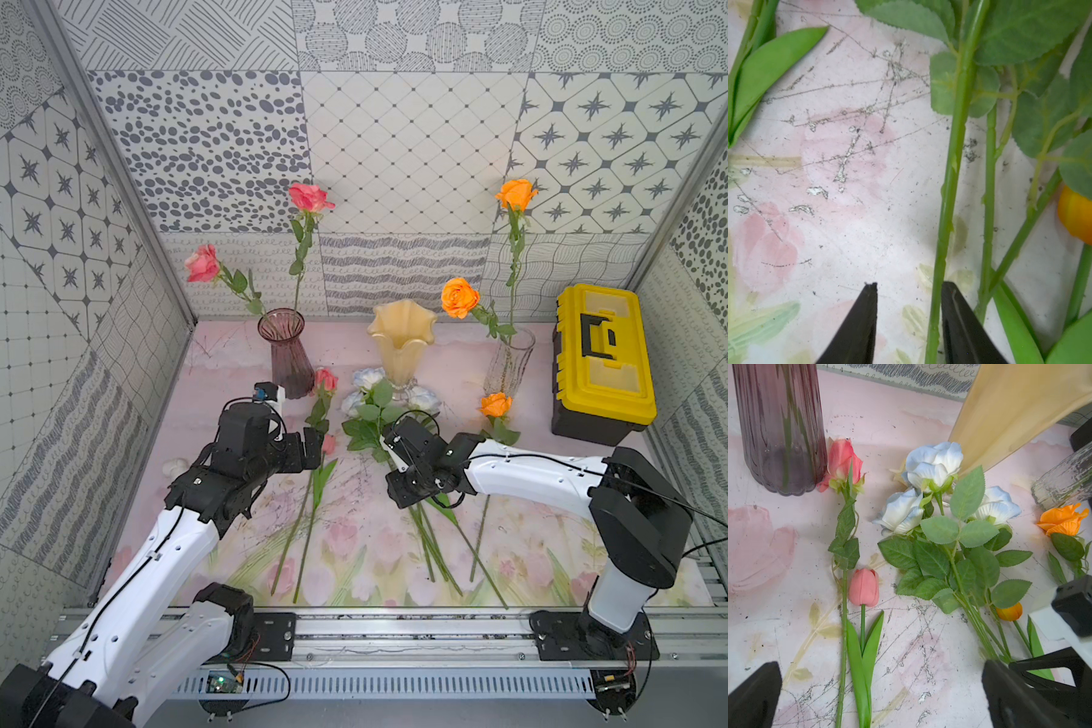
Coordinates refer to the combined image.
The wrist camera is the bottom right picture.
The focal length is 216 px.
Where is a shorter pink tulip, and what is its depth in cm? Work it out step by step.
Location: (863, 586)
Edge pixels: (849, 585), (878, 588)
Size in the image = √((878 − 849)² + (588 − 585)²) = 29 px
True size ≈ 3.4 cm
Distance from the camera = focal length × true size ÷ size in the image = 216 × 3.4 ÷ 29 = 25.3 cm
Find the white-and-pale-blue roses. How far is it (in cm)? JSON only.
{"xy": [932, 464], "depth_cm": 25.8}
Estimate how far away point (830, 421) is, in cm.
36.7
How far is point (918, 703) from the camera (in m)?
0.256
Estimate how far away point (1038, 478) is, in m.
0.477
